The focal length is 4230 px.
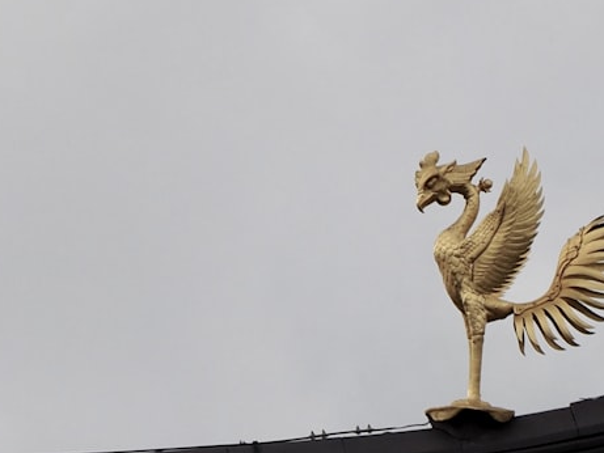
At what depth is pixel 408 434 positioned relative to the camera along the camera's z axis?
215 feet

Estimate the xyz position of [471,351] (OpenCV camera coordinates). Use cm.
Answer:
(263, 195, 6574)

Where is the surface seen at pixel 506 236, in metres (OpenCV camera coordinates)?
(3.20, 0.15, 66.25)

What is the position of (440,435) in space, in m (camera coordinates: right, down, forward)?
(2.15, 3.24, 65.42)

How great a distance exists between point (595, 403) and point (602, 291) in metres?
1.80

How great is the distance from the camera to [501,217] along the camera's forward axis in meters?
66.4

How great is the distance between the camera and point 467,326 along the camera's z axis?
216 feet

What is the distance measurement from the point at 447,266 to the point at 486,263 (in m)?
0.62

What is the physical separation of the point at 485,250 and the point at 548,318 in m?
1.58

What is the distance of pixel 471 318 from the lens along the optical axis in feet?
216

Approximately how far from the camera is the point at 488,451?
65.0 meters

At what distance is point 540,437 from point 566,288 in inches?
98.7

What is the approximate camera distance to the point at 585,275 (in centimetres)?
6568

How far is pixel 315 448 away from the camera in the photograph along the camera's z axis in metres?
65.7

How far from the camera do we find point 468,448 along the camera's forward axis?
65.0m

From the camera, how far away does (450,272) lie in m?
66.1
